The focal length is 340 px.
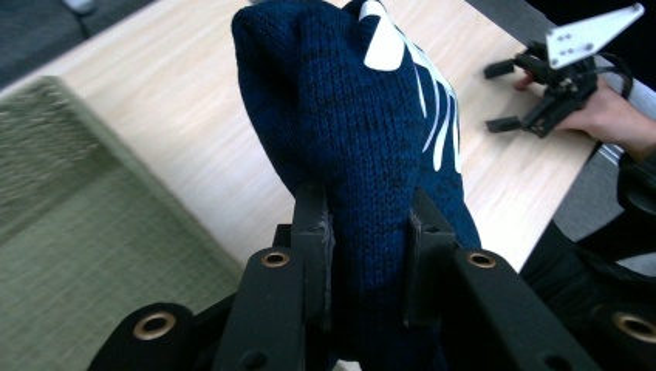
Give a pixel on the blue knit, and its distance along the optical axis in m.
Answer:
(364, 122), 0.084 m

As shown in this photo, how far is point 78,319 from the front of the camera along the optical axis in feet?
1.068

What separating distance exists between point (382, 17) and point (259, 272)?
7.8cm

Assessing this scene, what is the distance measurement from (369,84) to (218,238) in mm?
329

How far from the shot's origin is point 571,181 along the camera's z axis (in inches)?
18.53

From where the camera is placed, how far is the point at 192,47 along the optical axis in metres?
0.453

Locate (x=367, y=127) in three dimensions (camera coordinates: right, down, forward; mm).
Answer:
(10, -14, 84)

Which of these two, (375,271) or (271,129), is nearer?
(375,271)

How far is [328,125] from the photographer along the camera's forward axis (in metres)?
0.084

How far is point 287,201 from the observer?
40.1cm

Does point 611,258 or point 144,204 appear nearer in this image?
point 144,204

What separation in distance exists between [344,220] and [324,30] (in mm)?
53

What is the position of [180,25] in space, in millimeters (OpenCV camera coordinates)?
(-205, -223, 462)

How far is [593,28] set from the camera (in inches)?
14.04

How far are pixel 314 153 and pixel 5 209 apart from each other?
425mm

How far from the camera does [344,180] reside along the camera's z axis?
83mm

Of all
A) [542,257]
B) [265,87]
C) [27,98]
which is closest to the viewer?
[265,87]

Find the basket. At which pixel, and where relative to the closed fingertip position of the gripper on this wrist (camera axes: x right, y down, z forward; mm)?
(70,224), offset (-282, 34, 239)

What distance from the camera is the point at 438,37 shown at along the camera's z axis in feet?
1.716
